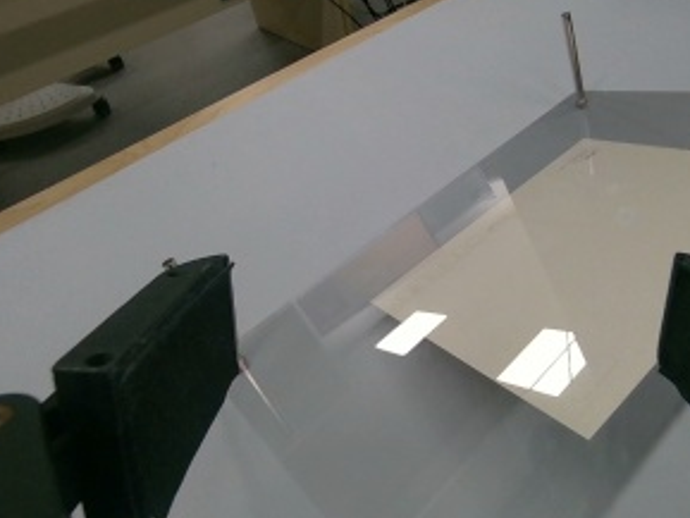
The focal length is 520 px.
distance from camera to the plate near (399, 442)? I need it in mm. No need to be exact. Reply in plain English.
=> Maybe 232mm.
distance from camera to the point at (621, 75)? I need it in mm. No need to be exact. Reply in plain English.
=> Maybe 393mm.
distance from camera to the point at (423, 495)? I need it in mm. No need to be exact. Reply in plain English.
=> Maybe 215mm.
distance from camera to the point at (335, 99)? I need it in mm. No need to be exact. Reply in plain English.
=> Maybe 441mm.
